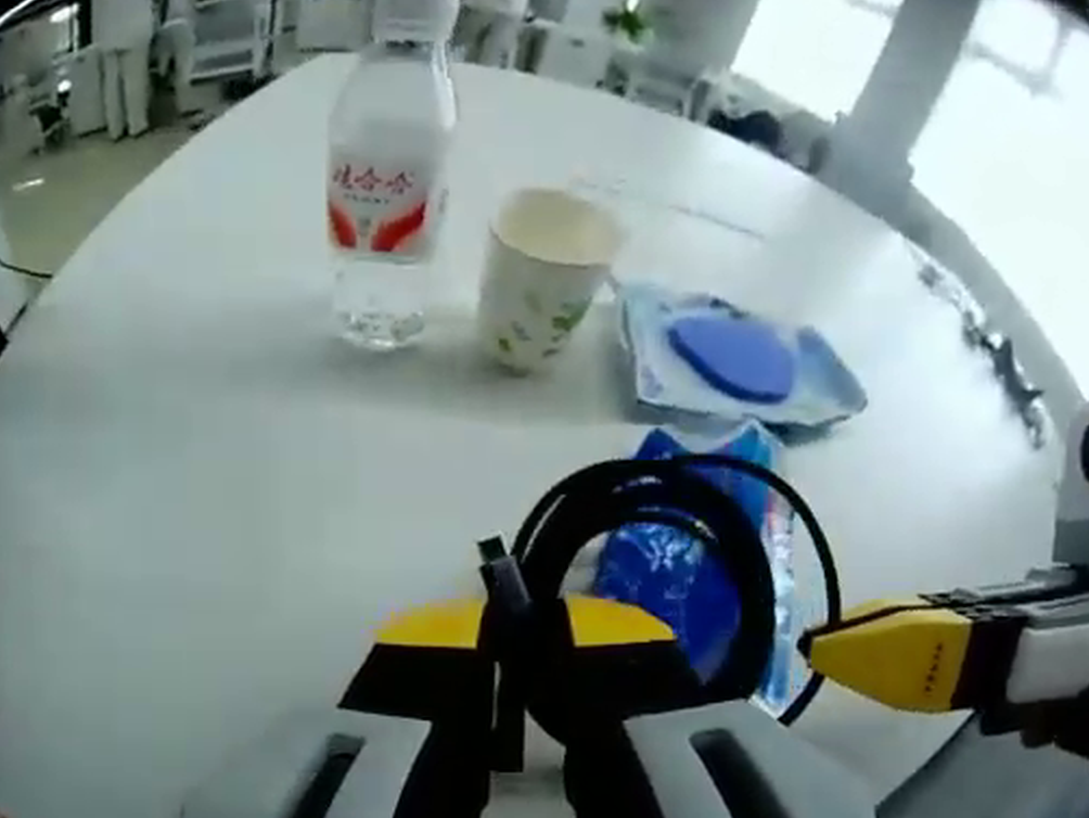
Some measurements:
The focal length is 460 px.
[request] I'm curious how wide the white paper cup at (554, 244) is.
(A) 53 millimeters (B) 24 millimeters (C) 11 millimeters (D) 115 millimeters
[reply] (A)
